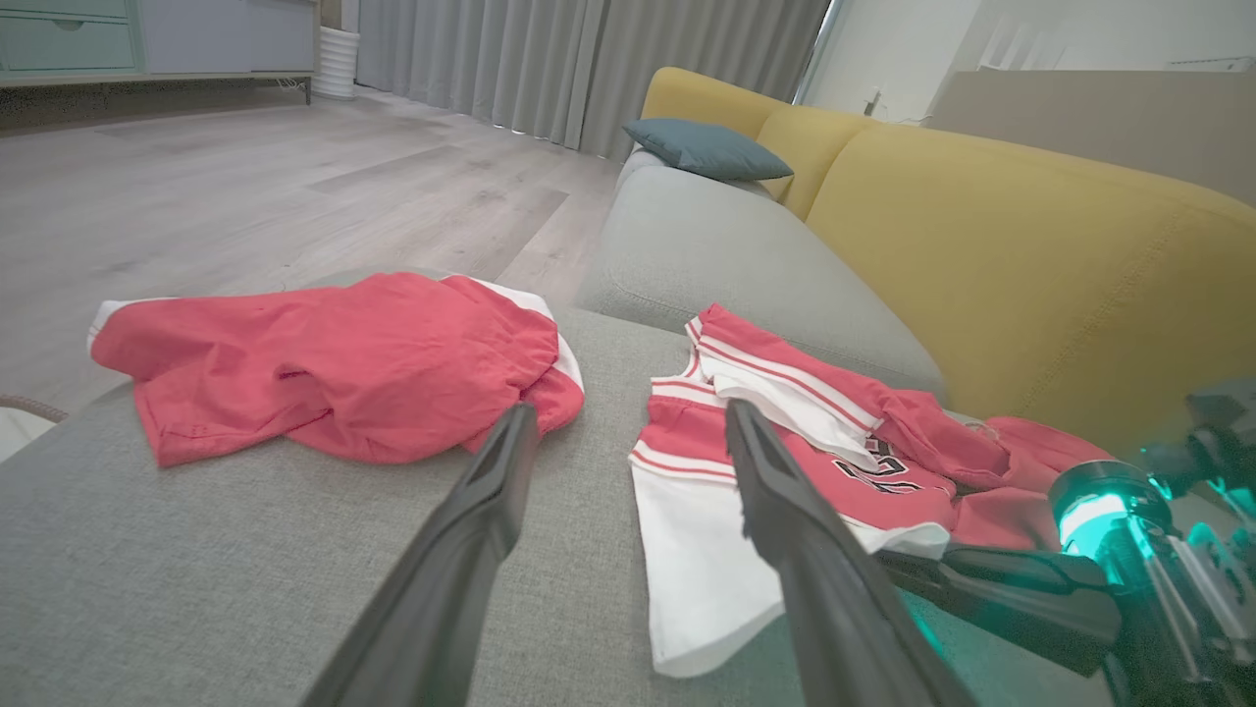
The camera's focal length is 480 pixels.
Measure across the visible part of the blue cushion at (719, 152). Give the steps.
True span ≈ 64.0 cm
Opposite edges: (625, 125), (792, 174)
Span in the image = √((792 - 625)² + (174 - 125)²) = 174 px
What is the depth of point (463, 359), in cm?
24.8
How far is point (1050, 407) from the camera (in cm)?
62.6
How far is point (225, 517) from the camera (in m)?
0.205
